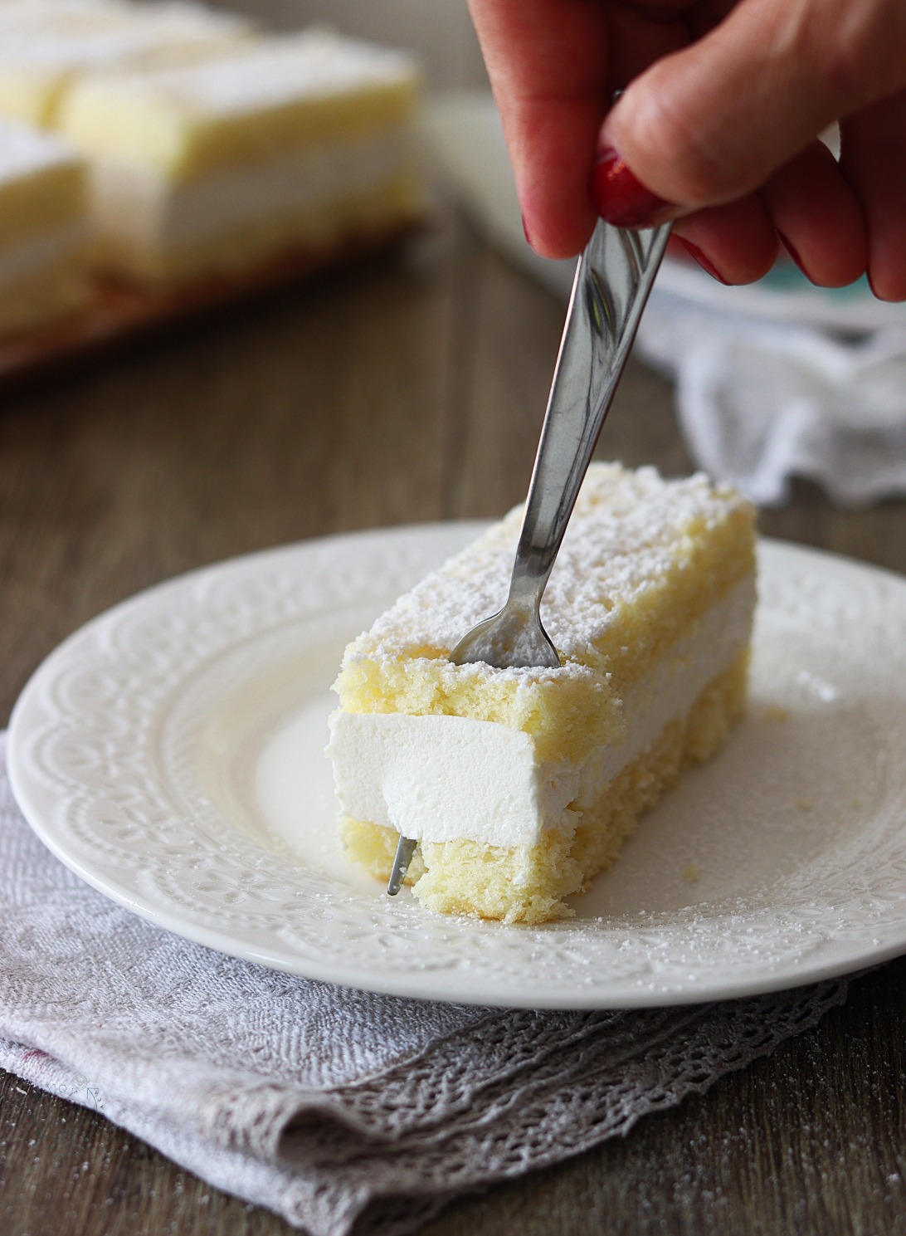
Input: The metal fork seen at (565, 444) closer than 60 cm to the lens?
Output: Yes.
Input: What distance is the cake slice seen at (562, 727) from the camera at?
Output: 36.3 cm.
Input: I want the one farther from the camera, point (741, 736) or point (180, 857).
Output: Point (741, 736).
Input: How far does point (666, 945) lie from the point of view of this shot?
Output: 34.7 cm.
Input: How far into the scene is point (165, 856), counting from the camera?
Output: 36.9 cm.
